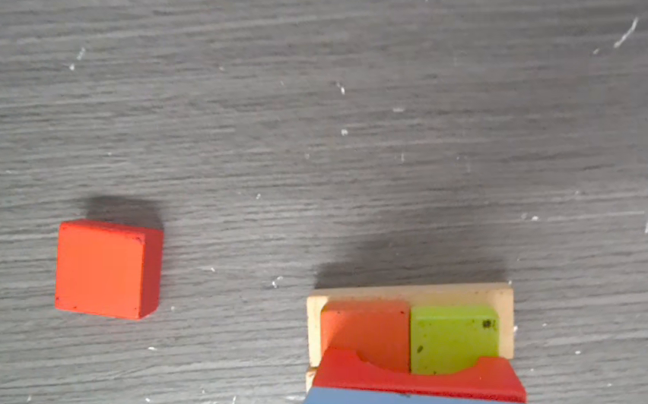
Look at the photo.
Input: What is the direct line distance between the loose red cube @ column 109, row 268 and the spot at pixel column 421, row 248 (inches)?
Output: around 4.4 inches
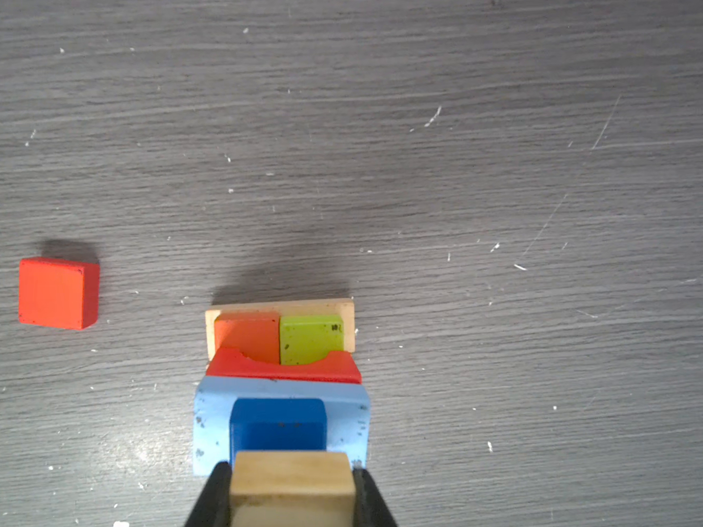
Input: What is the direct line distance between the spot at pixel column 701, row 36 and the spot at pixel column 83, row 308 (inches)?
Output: around 13.0 inches
